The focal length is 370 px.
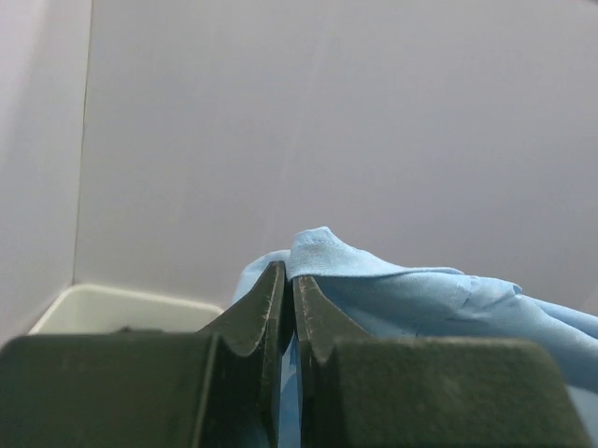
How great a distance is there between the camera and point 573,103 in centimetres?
72.3

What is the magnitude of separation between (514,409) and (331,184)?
73.9 centimetres

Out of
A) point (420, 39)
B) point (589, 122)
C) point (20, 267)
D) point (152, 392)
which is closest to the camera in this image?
point (152, 392)

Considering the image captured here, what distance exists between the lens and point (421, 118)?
716 millimetres

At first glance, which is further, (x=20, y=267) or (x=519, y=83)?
(x=519, y=83)

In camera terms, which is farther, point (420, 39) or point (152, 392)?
point (420, 39)

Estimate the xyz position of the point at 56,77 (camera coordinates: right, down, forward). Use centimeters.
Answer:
(-36.1, -22.9, 55.5)

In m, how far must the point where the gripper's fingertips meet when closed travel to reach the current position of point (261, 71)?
0.594

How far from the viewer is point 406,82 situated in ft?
2.255

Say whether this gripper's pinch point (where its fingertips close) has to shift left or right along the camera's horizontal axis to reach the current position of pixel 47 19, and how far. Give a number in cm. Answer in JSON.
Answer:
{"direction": "left", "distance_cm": 33.5}

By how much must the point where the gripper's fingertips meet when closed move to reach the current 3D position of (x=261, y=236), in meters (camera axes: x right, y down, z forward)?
(-0.064, 0.002, 0.644)

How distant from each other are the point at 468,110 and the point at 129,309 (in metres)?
0.829

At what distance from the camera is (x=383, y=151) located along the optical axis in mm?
738

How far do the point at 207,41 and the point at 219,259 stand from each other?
432mm

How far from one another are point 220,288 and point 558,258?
80.3cm

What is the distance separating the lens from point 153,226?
76.4cm

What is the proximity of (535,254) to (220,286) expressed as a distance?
74.5 cm

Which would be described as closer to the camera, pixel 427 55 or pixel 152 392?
pixel 152 392

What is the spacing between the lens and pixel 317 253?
0.460 ft

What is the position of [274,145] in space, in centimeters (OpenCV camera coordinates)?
(-3.4, -16.1, 71.7)

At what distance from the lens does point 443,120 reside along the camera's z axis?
0.722m

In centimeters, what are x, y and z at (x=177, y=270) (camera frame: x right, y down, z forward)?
(-25.1, 9.4, 80.7)

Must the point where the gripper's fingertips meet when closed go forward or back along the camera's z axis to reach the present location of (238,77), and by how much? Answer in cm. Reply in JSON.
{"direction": "forward", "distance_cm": 51.2}

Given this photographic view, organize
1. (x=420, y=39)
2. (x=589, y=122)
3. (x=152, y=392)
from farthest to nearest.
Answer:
(x=589, y=122) > (x=420, y=39) > (x=152, y=392)

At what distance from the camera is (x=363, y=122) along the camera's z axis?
0.713m

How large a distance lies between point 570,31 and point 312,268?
832 millimetres

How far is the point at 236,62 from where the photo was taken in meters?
0.649
